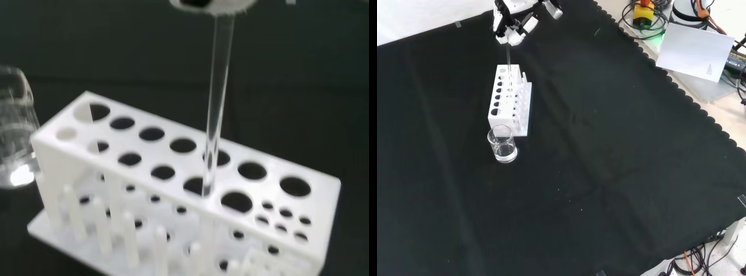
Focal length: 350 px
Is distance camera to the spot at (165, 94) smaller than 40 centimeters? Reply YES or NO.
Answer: NO
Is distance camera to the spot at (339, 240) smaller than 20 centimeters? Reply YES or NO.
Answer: NO
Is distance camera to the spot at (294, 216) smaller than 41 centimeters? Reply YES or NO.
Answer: YES
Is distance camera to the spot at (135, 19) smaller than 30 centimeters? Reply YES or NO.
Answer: NO
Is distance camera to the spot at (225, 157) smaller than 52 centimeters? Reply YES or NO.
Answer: YES
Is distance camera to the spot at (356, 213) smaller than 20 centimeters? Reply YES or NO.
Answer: NO
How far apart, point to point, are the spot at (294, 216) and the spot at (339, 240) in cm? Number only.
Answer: 12.0
